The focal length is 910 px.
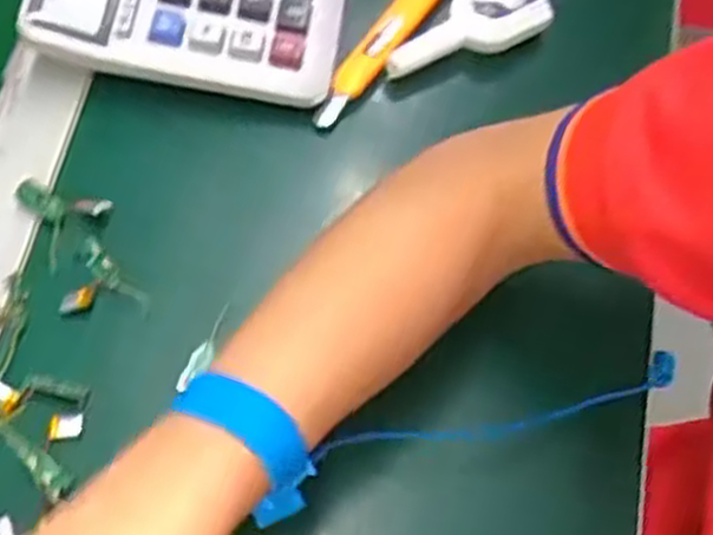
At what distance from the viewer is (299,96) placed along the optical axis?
0.473 m

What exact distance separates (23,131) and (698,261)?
323 mm

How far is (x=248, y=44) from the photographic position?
0.464m

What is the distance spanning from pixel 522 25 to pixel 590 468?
0.229 metres

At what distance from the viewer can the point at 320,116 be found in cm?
48.2

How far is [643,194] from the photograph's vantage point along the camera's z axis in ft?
1.012

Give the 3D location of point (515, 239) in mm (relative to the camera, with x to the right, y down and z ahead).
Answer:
(61, -10, 368)

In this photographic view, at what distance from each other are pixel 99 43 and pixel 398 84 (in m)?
0.157

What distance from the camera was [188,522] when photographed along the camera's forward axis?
0.278 meters

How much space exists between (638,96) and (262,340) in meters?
0.156

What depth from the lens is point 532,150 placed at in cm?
37.3

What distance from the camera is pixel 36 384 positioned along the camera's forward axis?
40.0 cm

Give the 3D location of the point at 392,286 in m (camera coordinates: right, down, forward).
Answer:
(0.013, 0.008, 0.353)

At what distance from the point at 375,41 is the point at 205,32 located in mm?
90

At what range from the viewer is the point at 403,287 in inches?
13.96

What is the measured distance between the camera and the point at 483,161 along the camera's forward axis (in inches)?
14.52

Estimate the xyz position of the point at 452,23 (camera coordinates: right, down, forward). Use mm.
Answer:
(47, -124, 489)
